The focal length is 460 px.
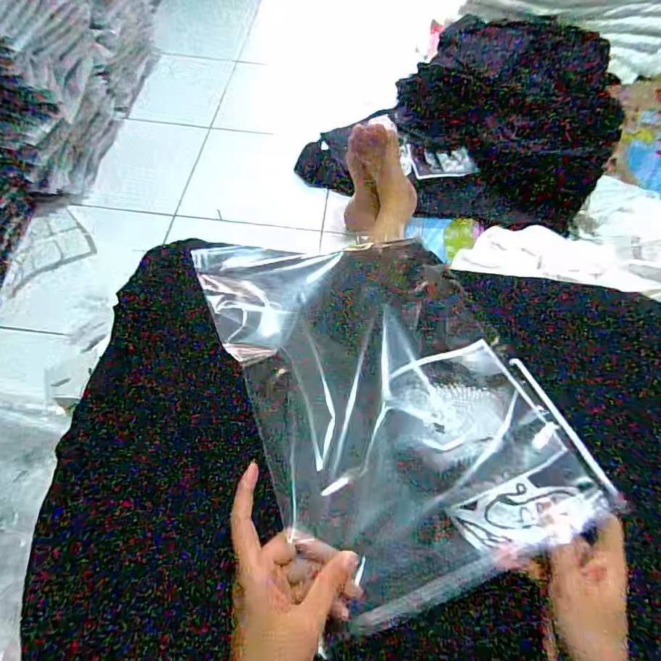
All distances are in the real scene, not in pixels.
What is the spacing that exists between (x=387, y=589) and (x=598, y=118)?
1.045 metres

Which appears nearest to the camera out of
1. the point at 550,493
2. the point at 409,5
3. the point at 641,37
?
the point at 550,493

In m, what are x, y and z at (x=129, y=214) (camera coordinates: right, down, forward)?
(-0.426, -0.245, 0.973)

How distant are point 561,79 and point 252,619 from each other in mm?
1196

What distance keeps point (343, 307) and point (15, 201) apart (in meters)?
0.729

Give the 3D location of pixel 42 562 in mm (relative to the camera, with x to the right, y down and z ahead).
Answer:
(-215, 173, 342)

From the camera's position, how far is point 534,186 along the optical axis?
3.310 feet

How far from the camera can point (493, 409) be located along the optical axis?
0.405 meters

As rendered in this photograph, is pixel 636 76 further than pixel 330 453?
Yes

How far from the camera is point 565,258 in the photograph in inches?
34.08

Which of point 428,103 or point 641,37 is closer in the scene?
point 428,103

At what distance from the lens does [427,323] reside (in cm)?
45.4

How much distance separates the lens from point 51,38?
811 mm

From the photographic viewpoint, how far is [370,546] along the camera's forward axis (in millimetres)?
357

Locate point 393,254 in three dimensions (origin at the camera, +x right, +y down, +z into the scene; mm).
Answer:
(67, -80, 488)

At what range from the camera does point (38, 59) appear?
78.2cm

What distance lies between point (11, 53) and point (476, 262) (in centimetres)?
86.9

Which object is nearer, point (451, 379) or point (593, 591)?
point (593, 591)

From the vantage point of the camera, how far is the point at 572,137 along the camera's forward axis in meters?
0.991

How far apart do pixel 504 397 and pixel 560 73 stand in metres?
0.972

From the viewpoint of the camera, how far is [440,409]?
404mm

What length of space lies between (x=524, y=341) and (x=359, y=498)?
8.75 inches

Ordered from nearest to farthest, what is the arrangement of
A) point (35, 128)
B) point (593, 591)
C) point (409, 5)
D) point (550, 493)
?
point (593, 591) < point (550, 493) < point (35, 128) < point (409, 5)
